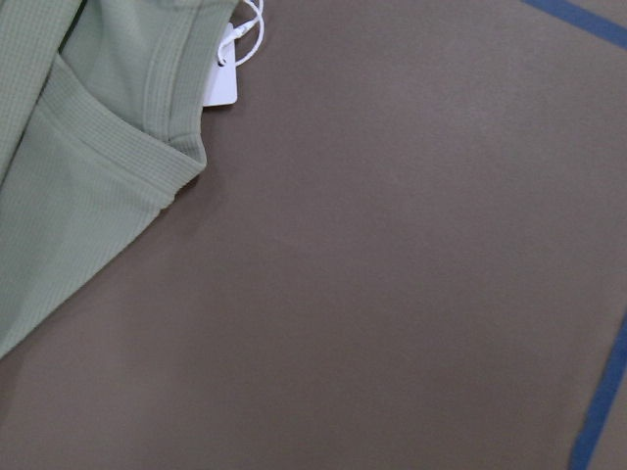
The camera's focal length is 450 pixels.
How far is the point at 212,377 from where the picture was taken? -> approx. 197 millimeters
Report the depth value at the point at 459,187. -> approx. 211 millimeters
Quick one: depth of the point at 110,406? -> approx. 195 millimeters
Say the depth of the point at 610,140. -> approx. 217 millimeters
